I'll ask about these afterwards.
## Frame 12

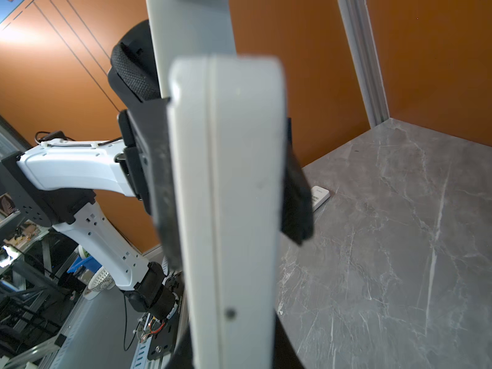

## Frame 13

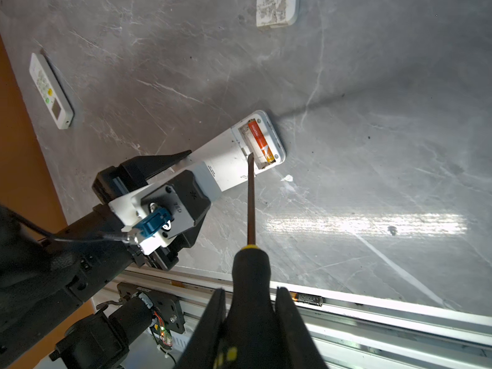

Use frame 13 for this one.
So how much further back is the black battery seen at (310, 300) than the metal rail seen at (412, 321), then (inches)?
2.0in
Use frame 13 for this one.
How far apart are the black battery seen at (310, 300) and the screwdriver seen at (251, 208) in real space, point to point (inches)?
7.0in
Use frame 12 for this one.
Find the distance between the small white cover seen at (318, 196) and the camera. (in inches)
21.9in
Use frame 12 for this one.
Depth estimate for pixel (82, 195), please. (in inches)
14.3in
